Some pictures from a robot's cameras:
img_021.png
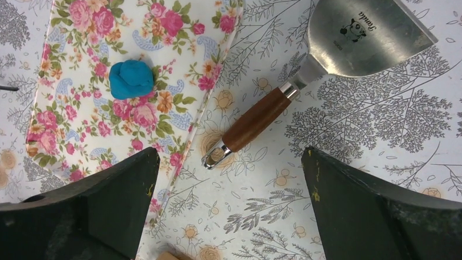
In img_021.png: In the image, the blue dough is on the left.
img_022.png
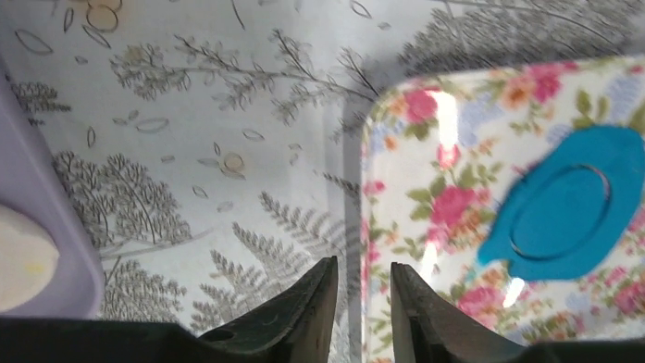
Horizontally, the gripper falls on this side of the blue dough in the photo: left
